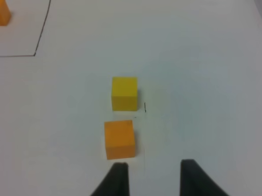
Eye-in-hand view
Query: Align with the orange block at (119, 139): left or right? Format: JSON
Result: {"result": "left"}
Query: What's the approach distance from the fingertips to the orange block at (119, 139) (centimeters)? No need to be exact. Format: JSON
Result: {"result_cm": 22}
Query: Which direction, left or right, aligns the end effector with the yellow block at (124, 93)? Format: JSON
Result: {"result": "left"}
